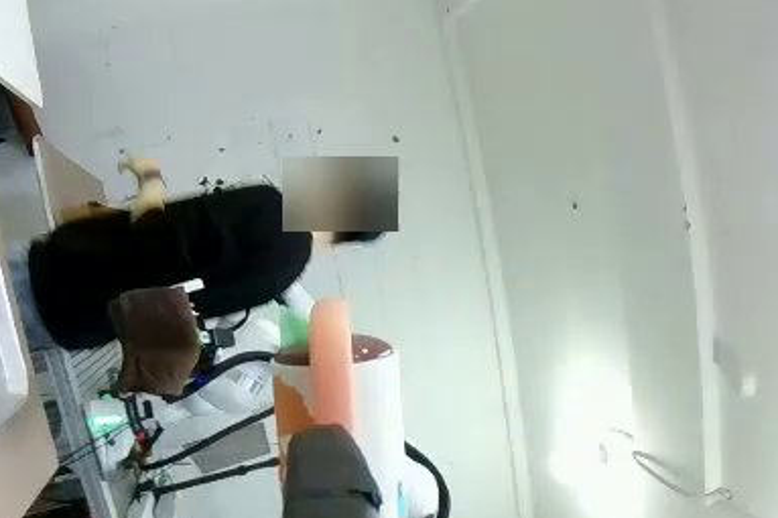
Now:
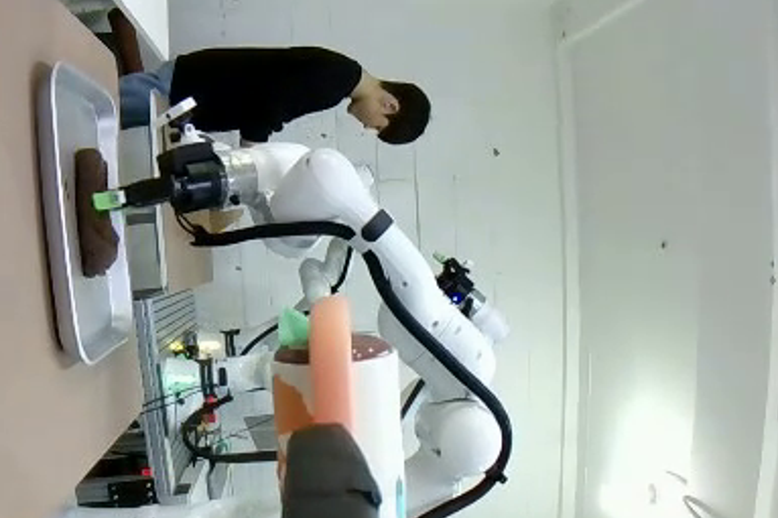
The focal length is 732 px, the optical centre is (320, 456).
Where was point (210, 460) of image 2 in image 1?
[154, 492]
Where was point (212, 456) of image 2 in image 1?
[156, 488]
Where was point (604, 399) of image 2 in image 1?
[540, 367]
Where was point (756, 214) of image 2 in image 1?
[660, 161]
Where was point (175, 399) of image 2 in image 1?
[105, 440]
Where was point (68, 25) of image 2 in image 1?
out of view
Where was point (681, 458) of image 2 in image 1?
[624, 414]
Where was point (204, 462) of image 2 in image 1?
[148, 496]
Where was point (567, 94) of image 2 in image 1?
[459, 70]
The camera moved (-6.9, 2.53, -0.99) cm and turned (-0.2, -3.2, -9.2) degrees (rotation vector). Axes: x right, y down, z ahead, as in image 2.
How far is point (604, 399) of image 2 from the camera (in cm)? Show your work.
Match in image 1: (540, 367)
Lens distortion: too large to triangulate
Estimated depth ≈ 372.7 cm
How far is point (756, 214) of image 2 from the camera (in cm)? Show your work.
Match in image 1: (660, 161)
Lens distortion: too large to triangulate
Estimated depth ≈ 214.5 cm
